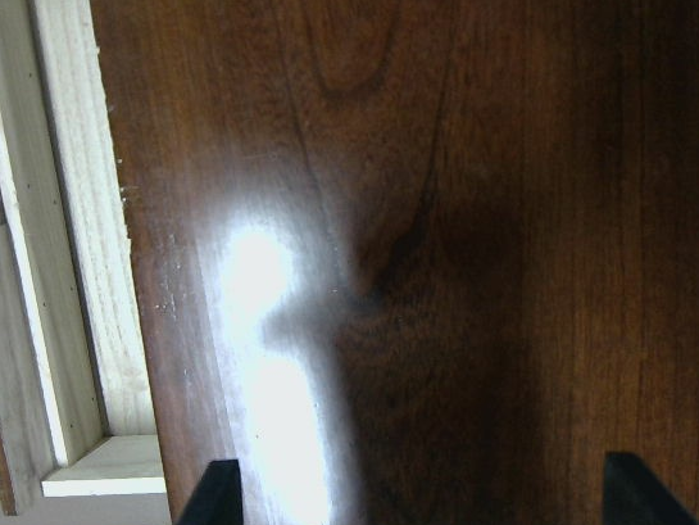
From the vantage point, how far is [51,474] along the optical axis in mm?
338

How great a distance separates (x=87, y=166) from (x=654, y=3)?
0.992 feet

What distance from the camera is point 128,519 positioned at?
20.84 inches

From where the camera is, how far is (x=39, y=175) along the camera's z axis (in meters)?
0.336

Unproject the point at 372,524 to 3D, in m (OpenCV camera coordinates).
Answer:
(0.011, 0.123, 0.280)

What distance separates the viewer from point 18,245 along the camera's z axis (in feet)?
1.057

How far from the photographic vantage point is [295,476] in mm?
279

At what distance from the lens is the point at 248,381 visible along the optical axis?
271 millimetres

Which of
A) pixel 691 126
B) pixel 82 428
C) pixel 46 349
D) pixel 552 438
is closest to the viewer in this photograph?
pixel 691 126

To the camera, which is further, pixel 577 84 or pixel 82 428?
pixel 82 428

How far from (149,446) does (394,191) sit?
224mm

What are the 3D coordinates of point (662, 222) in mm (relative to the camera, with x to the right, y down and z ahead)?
(131, -17, 244)

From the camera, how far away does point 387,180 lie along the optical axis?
0.819 ft

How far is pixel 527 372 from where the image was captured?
0.857 ft

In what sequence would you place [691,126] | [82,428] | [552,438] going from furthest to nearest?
1. [82,428]
2. [552,438]
3. [691,126]

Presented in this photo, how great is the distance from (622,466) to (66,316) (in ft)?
1.028

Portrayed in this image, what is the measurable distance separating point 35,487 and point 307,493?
0.521 ft

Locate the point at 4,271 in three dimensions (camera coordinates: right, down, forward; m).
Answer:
(-0.180, 0.005, 0.317)

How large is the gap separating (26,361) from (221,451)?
12.9 centimetres

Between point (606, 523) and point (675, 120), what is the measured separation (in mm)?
168

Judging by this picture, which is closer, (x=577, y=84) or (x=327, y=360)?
(x=577, y=84)

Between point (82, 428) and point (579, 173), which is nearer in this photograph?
point (579, 173)

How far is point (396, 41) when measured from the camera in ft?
0.784
